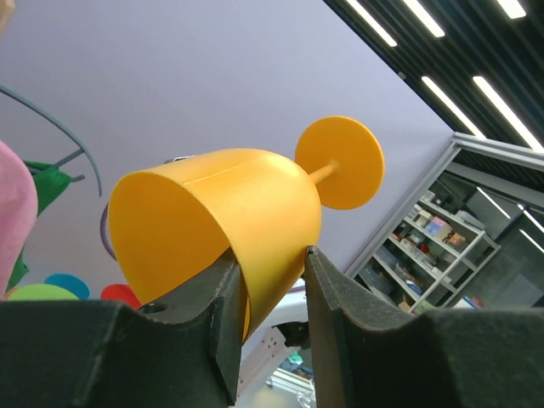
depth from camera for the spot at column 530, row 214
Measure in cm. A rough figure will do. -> About 403 centimeters.
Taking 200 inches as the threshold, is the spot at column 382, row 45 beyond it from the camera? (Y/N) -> N
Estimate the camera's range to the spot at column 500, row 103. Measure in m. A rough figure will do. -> Roughly 2.86 meters.
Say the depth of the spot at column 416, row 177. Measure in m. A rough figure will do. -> It's roughly 0.94 meters from the lens.
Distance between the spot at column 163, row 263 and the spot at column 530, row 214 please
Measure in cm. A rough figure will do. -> About 500 centimeters.
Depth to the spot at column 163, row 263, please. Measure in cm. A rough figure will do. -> The spot at column 163, row 263 sits about 17 centimeters away.
